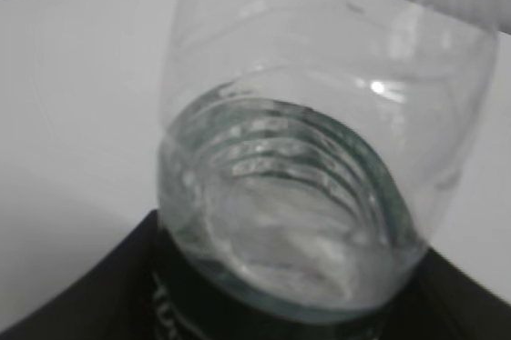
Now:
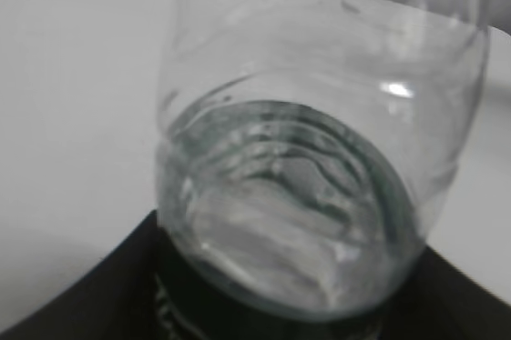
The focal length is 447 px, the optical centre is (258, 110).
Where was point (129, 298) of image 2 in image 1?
on the gripper
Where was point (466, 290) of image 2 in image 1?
on the gripper
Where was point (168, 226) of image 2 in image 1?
on the gripper
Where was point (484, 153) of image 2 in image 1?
out of view
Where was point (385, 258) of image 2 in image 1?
on the gripper
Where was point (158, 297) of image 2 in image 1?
on the gripper
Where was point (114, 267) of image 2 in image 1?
on the gripper
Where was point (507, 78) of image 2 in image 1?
out of view
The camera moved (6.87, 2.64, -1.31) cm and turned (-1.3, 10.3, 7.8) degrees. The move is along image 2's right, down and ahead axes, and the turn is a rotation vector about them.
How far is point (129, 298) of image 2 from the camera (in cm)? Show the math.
In image 1: it moves with the camera, so can't triangulate
Estimated depth ≈ 7.8 cm
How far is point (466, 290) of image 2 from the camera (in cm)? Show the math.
In image 1: it moves with the camera, so can't triangulate
Estimated depth ≈ 7.9 cm
